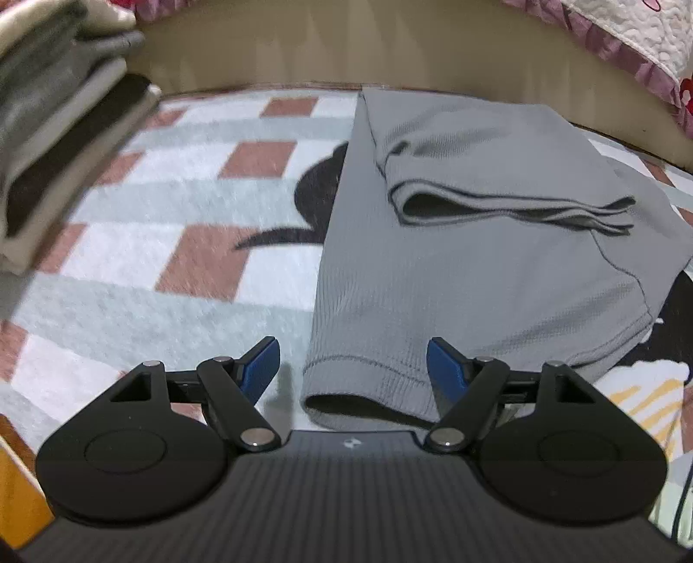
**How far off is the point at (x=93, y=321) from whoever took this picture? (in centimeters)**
18.6

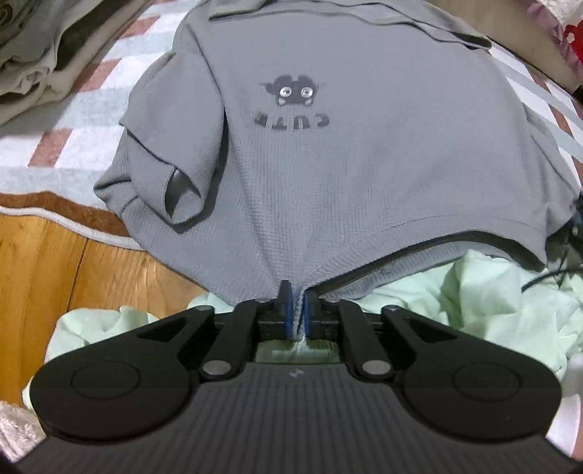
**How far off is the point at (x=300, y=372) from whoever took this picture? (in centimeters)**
6.4

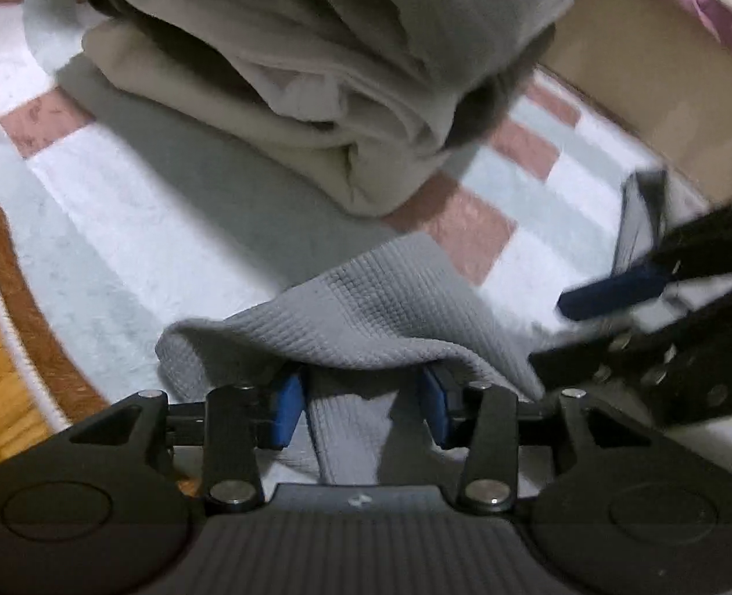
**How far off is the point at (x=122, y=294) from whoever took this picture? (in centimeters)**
17.2

